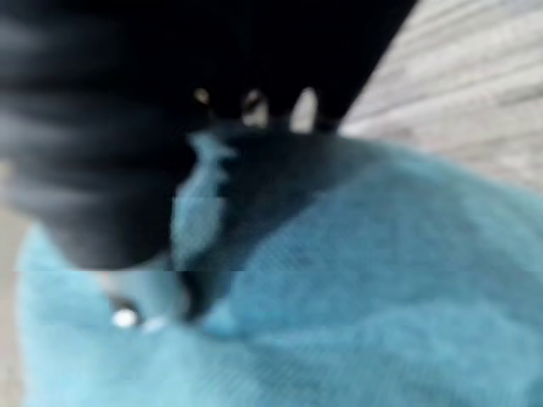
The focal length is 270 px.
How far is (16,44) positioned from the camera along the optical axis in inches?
2.28

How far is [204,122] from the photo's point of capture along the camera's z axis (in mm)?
106

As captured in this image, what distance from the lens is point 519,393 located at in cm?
8.0

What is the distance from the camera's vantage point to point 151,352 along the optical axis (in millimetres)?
105

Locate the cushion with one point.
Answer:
(373, 281)

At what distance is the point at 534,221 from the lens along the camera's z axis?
0.368 ft

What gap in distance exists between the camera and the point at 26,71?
6.2 cm

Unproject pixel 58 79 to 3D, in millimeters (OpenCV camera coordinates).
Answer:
(-48, -33, 64)

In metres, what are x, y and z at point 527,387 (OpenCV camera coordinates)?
(0.083, 0.053, 0.081)

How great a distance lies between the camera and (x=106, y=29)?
61 mm

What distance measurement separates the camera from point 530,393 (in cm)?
7.9
